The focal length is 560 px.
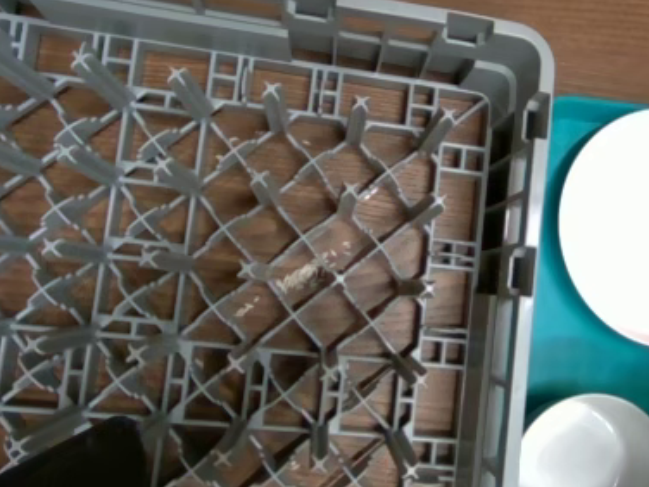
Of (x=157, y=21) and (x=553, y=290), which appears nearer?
(x=157, y=21)

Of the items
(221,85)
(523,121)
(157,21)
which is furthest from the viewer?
(221,85)

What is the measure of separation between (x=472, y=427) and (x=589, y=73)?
295 millimetres

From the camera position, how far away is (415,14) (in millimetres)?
329

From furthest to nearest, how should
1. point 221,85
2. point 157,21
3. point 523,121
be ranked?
point 221,85, point 157,21, point 523,121

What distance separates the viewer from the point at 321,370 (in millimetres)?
394

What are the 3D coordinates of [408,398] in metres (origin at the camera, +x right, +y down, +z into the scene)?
(0.060, 0.110, 0.395)

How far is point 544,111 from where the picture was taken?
0.324m

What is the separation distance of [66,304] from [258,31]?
0.217 m

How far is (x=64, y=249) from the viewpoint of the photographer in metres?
0.394

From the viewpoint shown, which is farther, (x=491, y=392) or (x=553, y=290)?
(x=553, y=290)

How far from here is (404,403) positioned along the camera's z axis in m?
0.392

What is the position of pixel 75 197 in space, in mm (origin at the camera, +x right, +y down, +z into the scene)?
(-165, -31, 408)

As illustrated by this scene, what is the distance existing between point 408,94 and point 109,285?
0.246m

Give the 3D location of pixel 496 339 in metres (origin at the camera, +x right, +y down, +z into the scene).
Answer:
(0.107, 0.060, 0.339)

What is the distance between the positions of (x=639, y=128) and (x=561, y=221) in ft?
0.326

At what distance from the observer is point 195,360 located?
15.55 inches

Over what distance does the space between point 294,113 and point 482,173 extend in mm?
142

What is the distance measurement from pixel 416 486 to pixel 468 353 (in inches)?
3.99

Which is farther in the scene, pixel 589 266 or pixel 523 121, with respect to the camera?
pixel 589 266

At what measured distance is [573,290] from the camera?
0.412 meters

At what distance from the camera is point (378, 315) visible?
1.304 feet

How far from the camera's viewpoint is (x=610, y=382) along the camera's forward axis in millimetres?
406
